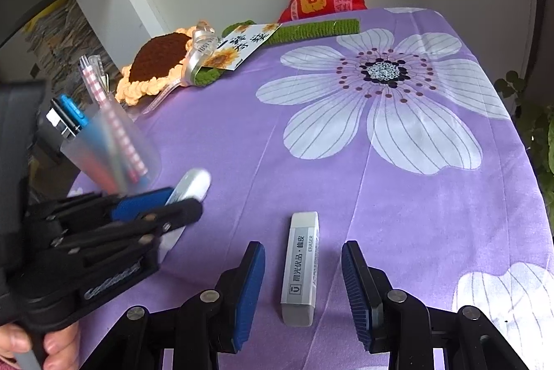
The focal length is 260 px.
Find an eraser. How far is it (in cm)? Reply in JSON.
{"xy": [300, 268], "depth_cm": 12.7}
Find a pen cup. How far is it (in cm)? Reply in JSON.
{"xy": [112, 147], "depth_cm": 17.6}
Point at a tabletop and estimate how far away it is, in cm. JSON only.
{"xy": [410, 214], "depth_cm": 13.9}
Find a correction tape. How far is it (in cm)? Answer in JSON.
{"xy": [191, 187], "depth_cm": 17.6}
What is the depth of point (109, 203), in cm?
14.6
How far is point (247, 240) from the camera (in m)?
0.158
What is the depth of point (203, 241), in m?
0.166
